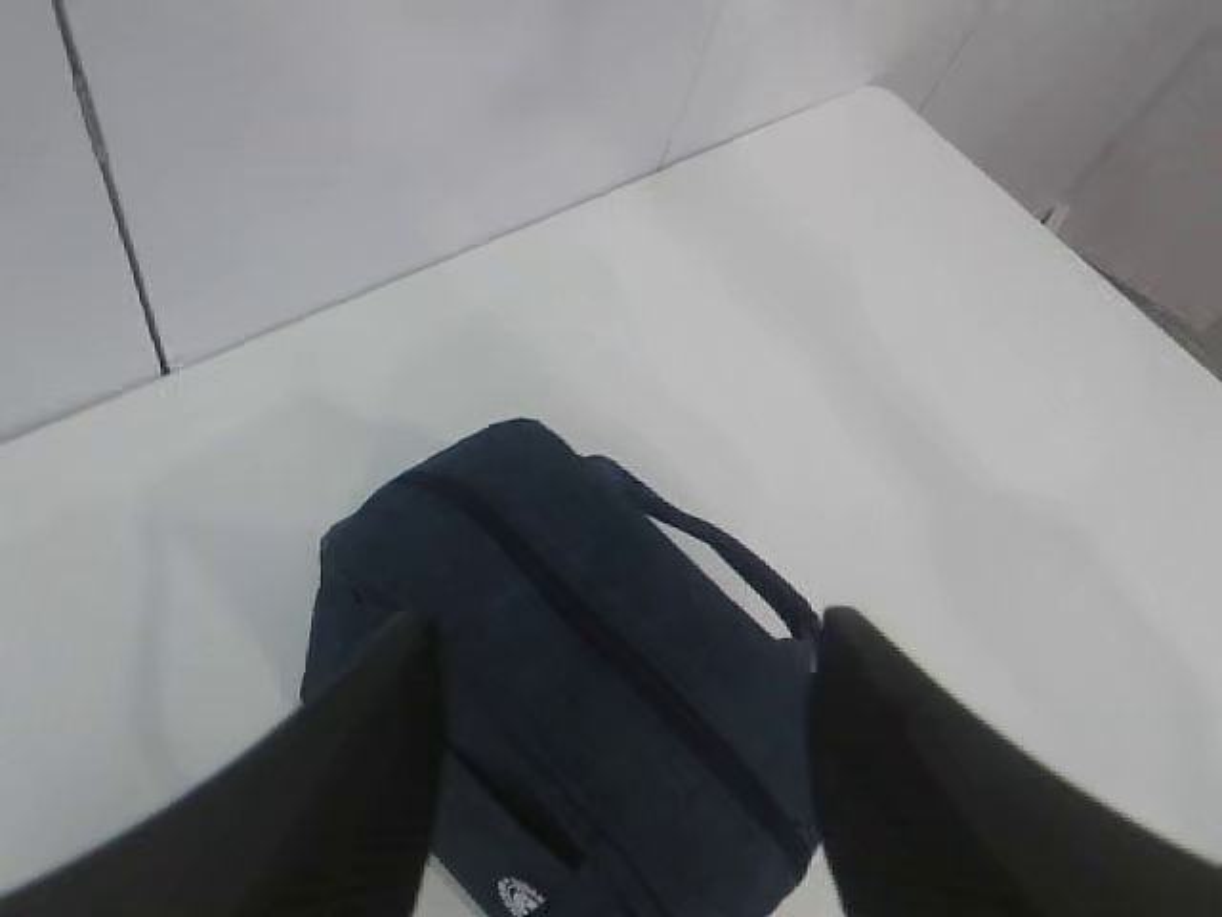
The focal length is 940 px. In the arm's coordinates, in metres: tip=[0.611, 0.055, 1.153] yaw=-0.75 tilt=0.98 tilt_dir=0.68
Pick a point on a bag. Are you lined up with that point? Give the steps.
Bag: pixel (575, 688)
Spot straight below the gripper: below the picture
Offset right in the picture ~ 0.032 m
Offset up in the picture ~ 0.074 m
Picture right, in the arm's axes = (cos(yaw), sin(yaw)) = (cos(-0.75), sin(-0.75)) = (0.732, -0.682)
Picture up, in the arm's axes = (-sin(yaw), cos(yaw)) = (0.682, 0.732)
Move = offset right * picture right + offset up * picture up = 0.032 * (0.732, -0.682) + 0.074 * (0.682, 0.732) = (0.074, 0.032) m
Target = tip + move = (0.611, 0.055) + (0.074, 0.032) = (0.685, 0.087) m
Length of the move = sqrt(0.074**2 + 0.032**2) = 0.081 m
Lined up (within 0.02 m)? 0.081 >= 0.02, so no
